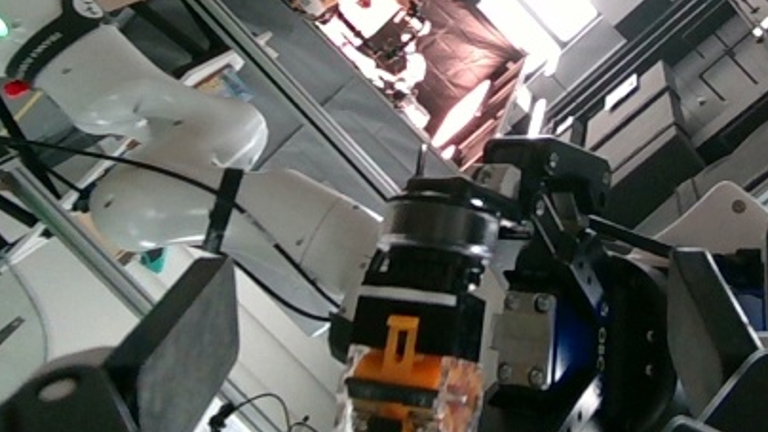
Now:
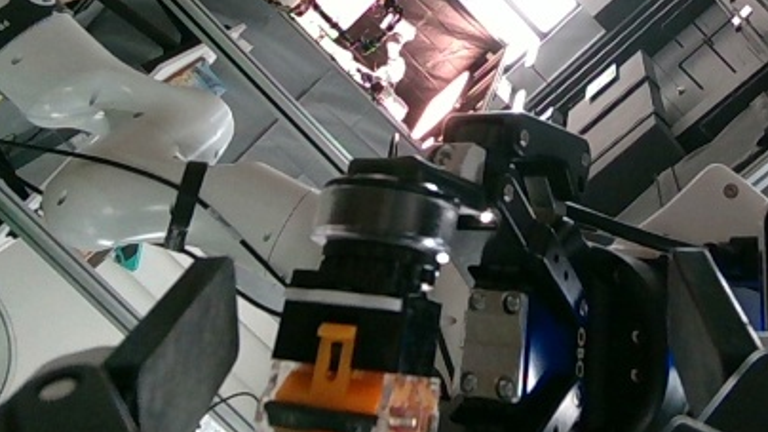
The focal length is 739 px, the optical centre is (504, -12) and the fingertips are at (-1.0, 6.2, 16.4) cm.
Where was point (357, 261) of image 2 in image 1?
[417, 264]
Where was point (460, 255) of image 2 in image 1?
[498, 261]
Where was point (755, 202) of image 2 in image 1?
[760, 217]
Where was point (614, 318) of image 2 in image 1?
[631, 319]
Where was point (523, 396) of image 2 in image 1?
[552, 384]
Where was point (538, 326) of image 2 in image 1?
[565, 324]
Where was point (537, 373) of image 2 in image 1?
[563, 365]
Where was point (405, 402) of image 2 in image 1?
[458, 381]
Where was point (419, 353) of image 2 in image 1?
[468, 341]
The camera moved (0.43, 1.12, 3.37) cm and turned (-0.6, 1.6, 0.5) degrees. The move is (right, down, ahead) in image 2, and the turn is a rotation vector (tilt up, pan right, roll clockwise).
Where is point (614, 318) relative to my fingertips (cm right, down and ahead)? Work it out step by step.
In image 1: (631, 319)
Lens distortion: small
Corrected for the turn = (631, 319) rotated by (0.6, -1.6, -0.5) degrees = (612, 307)
Shift in y = 307 - 318 = -11 px
Pixels from centre = 307 - (-12) = 319 px
Depth = (focal length × move down - pixels from centre × move ahead) / shift = (739 × 1.12 - 319 × 3.37) / (-11) = (827.68 - 1075.03) / (-11) = -247.35 / (-11) = 22.5 cm
Right of the camera = (x - centre x) × depth / focal length = (614 - 504) × 22.5 / 739 = 3.3 cm
Down from the camera = (y - centre y) × depth / focal length = (318 - (-12)) × 22.5 / 739 = 10.0 cm
From the fingertips = (right, down, depth) - fingertips = (3.3, 10.0, 22.5) - (-1.0, 6.2, 16.4) = (4.3, 3.8, 6.1) cm
If I closed now, would that point be between the fingertips? no
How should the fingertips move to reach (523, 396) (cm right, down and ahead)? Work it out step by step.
In image 1: (552, 384)
Lens distortion: small
Corrected for the turn = (552, 384) rotated by (0.6, -1.6, -0.5) degrees = (534, 373)
Shift in y = 373 - 396 = -23 px
Pixels from centre = 373 - (-12) = 385 px
Depth = (focal length × move down - pixels from centre × move ahead) / shift = (739 × 1.12 - 385 × 3.37) / (-23) = (827.68 - 1297.45) / (-23) = -469.77 / (-23) = 20.4 cm
Right of the camera = (x - centre x) × depth / focal length = (523 - 504) × 20.4 / 739 = 0.5 cm
Down from the camera = (y - centre y) × depth / focal length = (396 - (-12)) × 20.4 / 739 = 11.3 cm
From the fingertips = (right, down, depth) - fingertips = (0.5, 11.3, 20.4) - (-1.0, 6.2, 16.4) = (1.5, 5.1, 4.0) cm
If I closed now, would that point be between the fingertips? no
